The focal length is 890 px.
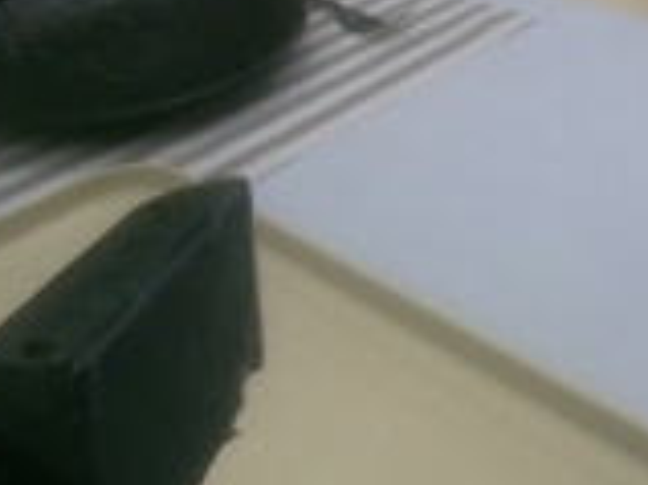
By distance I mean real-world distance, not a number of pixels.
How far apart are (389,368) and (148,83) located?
25.9 cm

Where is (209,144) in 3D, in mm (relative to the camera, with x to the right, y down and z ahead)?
(-54, -49, 459)

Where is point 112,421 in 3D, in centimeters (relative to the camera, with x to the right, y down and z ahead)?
(-1.6, 1.4, 7.5)

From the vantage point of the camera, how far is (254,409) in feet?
1.018

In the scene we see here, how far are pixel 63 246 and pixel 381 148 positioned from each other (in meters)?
0.147

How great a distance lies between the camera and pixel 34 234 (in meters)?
0.407

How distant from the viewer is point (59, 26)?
0.568m

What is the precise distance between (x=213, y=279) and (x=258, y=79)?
0.430 m

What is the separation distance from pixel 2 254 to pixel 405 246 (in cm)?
16.4

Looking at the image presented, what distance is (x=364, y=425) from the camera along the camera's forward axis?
29.7 cm

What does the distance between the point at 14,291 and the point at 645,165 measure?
0.275 meters

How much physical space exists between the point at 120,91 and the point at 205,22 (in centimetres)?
8.4

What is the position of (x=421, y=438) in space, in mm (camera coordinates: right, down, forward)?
(32, 62, 289)

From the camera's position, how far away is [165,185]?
42.3cm

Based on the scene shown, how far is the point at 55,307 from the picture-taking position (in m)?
0.078

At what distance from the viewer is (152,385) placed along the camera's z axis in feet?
0.264

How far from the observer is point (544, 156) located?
0.415 metres

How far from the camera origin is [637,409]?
28.9cm
